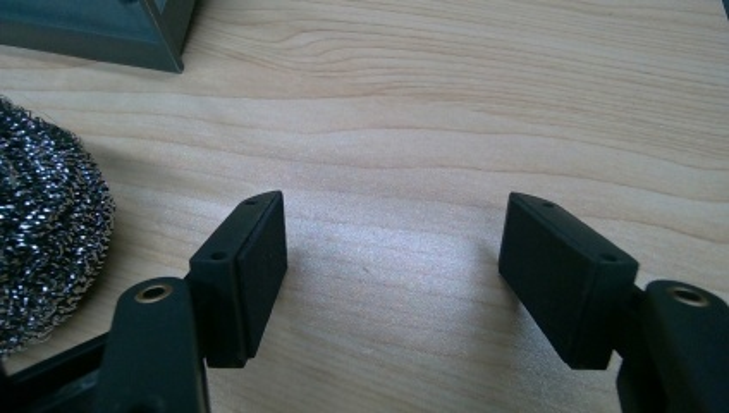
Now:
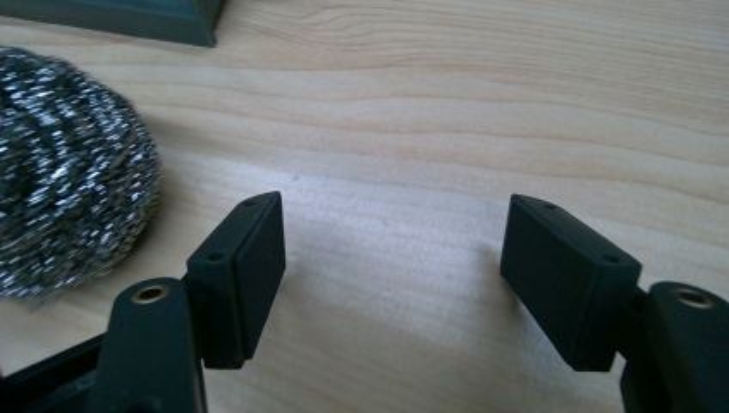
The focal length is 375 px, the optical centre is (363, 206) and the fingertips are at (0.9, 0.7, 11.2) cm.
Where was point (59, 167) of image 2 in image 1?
out of view
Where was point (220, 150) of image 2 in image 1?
[185, 188]
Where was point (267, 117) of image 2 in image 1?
[237, 151]
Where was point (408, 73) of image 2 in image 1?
[389, 102]
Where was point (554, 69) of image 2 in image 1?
[540, 99]
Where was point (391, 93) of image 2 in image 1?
[370, 124]
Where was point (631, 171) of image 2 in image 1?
[623, 208]
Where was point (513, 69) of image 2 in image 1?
[498, 99]
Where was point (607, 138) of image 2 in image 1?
[597, 173]
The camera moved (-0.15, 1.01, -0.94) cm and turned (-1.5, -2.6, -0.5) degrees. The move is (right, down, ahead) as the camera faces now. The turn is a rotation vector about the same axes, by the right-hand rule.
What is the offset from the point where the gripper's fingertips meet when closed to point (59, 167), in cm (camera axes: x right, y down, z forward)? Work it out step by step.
In image 1: out of view, so can't triangulate
Depth ~ 8.7 cm
Right of the camera = (x - centre x) * depth / focal length = (59 - 363) * 8.7 / 375 = -7.1 cm
Down from the camera = (y - centre y) * depth / focal length = (167 - 206) * 8.7 / 375 = -0.9 cm
From the fingertips = (right, down, depth) - fingertips = (-7.1, -0.9, 8.7) - (0.9, 0.7, 11.2) = (-8.0, -1.6, -2.5) cm
Would the fingertips close on that exact spot? no
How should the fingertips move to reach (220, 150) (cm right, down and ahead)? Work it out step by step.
In image 1: (185, 188)
Lens distortion: small
Without the rotation = (185, 188) rotated by (1.5, 2.6, 0.5) degrees = (205, 177)
Parallax in y = 177 - 150 = 27 px
Pixels from centre = 177 - 206 = -29 px
Depth = (focal length * move down - pixels from centre * move ahead) / parallax = (375 * 1.01 - (-29) * (-0.94)) / 27 = (378.75 - 27.26) / 27 = 351.49 / 27 = 13.0 cm
Right of the camera = (x - centre x) * depth / focal length = (220 - 363) * 13.0 / 375 = -5.0 cm
Down from the camera = (y - centre y) * depth / focal length = (150 - 206) * 13.0 / 375 = -1.9 cm
From the fingertips = (right, down, depth) - fingertips = (-5.0, -1.9, 13.0) - (0.9, 0.7, 11.2) = (-5.9, -2.6, 1.8) cm
Would the fingertips close on that exact spot? no
